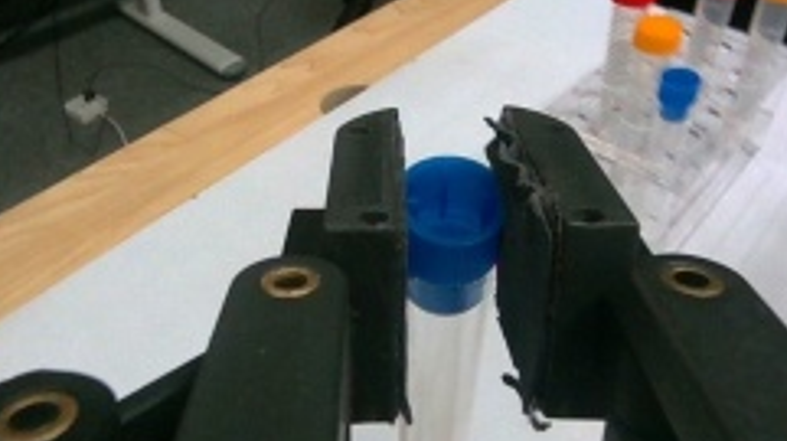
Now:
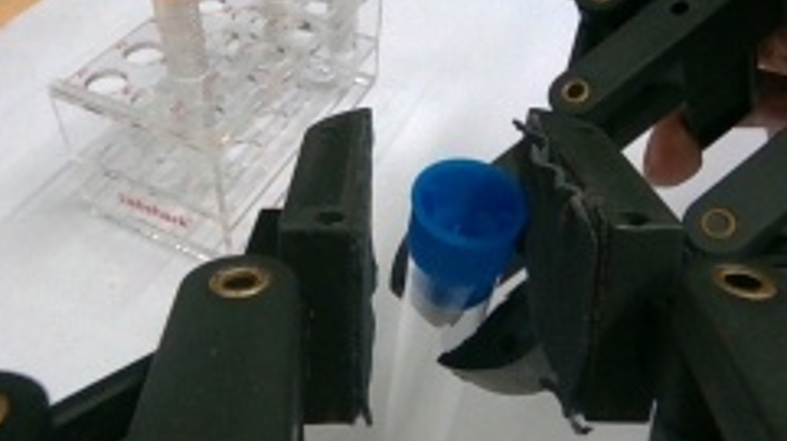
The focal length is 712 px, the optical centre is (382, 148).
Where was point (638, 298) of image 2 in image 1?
on the gripper
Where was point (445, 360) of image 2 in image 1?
moved
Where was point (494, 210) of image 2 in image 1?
on the gripper
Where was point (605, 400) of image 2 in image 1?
on the gripper
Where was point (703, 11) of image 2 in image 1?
out of view
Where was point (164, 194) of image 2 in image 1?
hidden
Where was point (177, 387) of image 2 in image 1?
on the gripper
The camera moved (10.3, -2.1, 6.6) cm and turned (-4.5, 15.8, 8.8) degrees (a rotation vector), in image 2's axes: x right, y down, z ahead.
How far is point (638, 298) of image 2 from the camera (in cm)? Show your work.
In image 1: it moves with the camera, so can't triangulate
Depth by eye ~ 7.4 cm
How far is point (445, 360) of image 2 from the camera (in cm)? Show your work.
In image 1: it moved, so can't triangulate
Depth by eye ~ 11.7 cm
